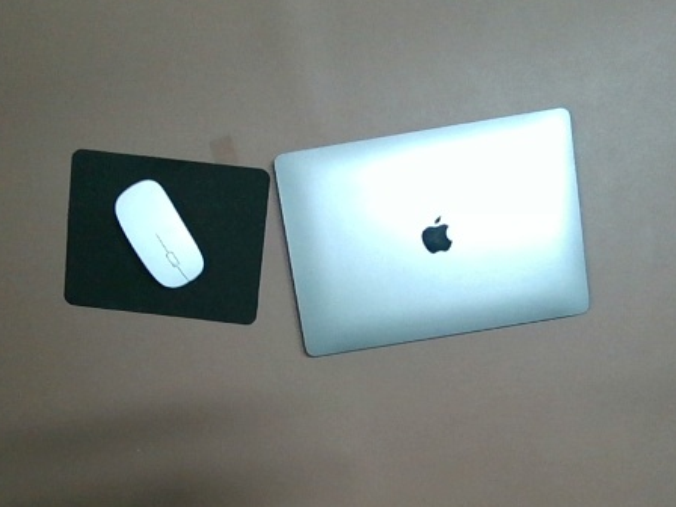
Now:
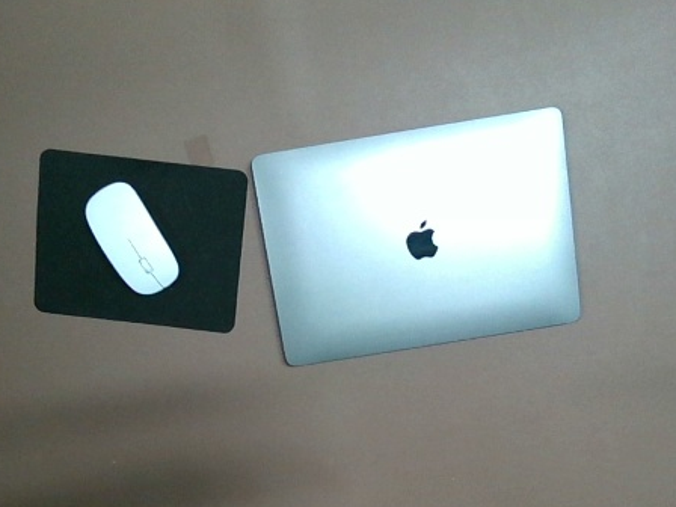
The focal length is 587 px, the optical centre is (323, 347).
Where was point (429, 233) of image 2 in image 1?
[443, 228]
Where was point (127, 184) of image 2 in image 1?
[155, 182]
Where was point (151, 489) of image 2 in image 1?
[175, 476]
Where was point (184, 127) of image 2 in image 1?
[210, 128]
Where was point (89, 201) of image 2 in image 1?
[119, 198]
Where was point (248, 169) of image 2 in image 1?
[270, 168]
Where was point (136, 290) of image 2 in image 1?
[163, 283]
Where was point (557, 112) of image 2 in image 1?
[565, 113]
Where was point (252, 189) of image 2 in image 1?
[274, 186]
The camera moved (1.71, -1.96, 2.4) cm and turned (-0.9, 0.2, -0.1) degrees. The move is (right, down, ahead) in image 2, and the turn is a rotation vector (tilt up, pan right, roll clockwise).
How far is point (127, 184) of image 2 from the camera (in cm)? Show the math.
Same point in image 1: (155, 182)
Lens distortion: small
With the camera's turn undone = (155, 182) rotated by (0.9, -0.2, 0.1) degrees = (152, 172)
Shift in x = 152 - 127 = 25 px
Pixels from centre = 152 - 323 = -171 px
Depth = (focal length × move right - pixels from centre × move ahead) / shift = (587 × 1.71 - (-171) × 2.4) / 25 = (1003.77 - (-410.4)) / 25 = 1414.17 / 25 = 56.6 cm
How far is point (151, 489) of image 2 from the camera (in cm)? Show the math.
Same point in image 1: (175, 476)
Lens distortion: small
With the camera's turn undone = (175, 476) rotated by (0.9, -0.2, 0.1) degrees = (173, 466)
Shift in y = 466 - 489 = -23 px
Pixels from centre = 466 - 347 = 119 px
Depth = (focal length × move down - pixels from centre × move ahead) / shift = (587 × (-1.96) - 119 × 2.4) / (-23) = (-1150.52 - 285.6) / (-23) = -1436.12 / (-23) = 62.4 cm
